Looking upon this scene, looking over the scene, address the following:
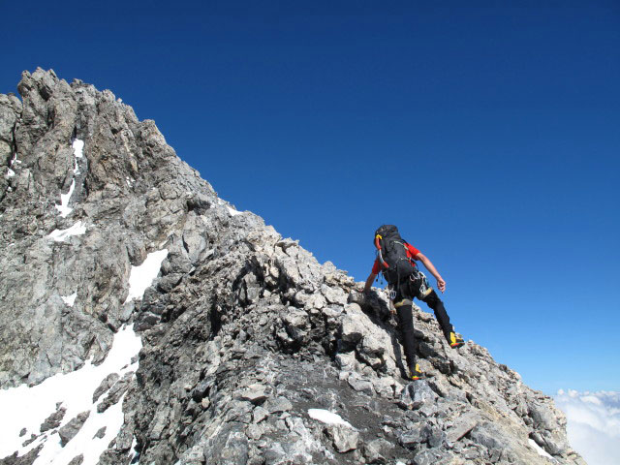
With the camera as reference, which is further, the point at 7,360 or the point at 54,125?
the point at 54,125

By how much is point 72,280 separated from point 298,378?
26.2 m

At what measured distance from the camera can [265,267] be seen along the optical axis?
1434cm

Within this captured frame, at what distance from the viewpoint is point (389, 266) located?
1007cm

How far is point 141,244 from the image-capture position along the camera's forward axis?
101 ft

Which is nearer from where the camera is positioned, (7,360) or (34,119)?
(7,360)

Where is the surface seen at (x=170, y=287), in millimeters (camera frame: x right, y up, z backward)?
(-10115, -3955, -26875)

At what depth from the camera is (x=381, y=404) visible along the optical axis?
8422 mm

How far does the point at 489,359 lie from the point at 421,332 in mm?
6610

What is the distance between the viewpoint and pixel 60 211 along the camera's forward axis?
34.2 m

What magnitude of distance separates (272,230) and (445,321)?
12968 mm

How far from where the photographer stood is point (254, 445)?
697cm

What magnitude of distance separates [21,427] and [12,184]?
2390cm

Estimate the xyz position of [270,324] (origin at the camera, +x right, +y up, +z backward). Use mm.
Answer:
(-1230, -2871, -11664)

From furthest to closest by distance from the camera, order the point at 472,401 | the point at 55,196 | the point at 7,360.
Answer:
the point at 55,196 > the point at 7,360 > the point at 472,401

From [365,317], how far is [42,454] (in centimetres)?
1988

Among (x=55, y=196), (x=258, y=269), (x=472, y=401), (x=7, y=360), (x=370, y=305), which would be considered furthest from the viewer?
(x=55, y=196)

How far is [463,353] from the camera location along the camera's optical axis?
512 inches

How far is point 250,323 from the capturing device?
1252 cm

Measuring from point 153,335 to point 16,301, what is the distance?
39.2 ft

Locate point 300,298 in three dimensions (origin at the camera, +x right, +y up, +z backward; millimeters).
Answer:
(-289, -2085, -11688)

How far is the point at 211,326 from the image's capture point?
16031 mm

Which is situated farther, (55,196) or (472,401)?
(55,196)
